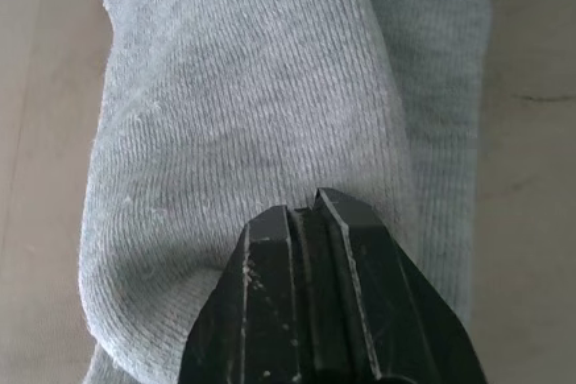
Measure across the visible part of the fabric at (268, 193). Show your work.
Actual size ≈ 8.0 cm
Edge pixels: (88, 185), (471, 204)
Size in pixels = sqrt((471 - 88)^2 + (204 - 185)^2) = 383 px
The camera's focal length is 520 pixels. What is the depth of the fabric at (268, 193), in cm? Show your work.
Distance = focal length * actual size / size in pixels = 520 * 8.0 / 383 = 10.9 cm
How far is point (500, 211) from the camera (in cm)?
10.5
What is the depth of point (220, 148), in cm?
11.0
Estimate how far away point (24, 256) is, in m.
0.154
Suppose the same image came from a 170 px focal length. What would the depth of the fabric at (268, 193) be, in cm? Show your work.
Distance = focal length * actual size / size in pixels = 170 * 8.0 / 383 = 3.6 cm
